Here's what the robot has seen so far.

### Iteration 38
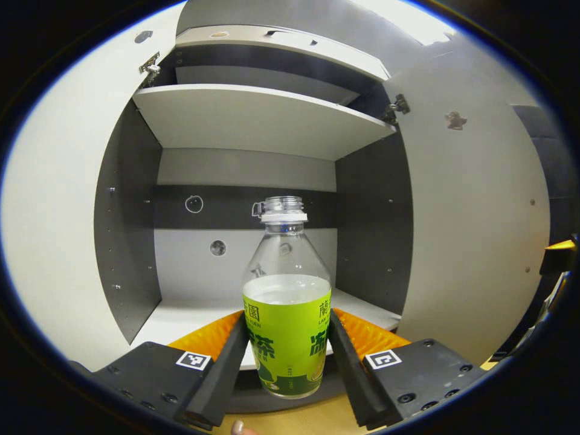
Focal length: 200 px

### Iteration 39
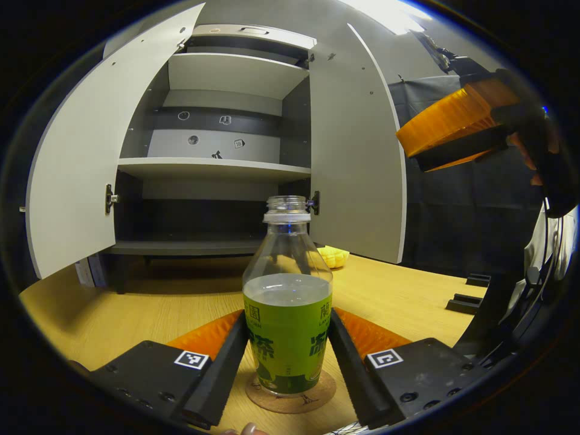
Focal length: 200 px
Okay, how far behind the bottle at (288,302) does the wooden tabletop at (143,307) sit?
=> 17.2 centimetres
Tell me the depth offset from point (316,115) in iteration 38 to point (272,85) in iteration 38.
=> 6.8 centimetres
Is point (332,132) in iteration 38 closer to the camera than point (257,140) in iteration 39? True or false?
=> true
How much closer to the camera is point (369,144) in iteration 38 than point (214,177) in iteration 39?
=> 10.8 centimetres
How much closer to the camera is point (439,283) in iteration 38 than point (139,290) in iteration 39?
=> 10.8 centimetres
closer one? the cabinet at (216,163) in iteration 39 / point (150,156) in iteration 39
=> the cabinet at (216,163) in iteration 39
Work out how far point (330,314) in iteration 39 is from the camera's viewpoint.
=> 11.4 centimetres
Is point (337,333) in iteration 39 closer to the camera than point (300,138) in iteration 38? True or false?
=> true
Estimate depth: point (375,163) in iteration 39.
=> 29.7 centimetres
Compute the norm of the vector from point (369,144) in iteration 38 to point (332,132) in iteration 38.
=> 10.9 centimetres
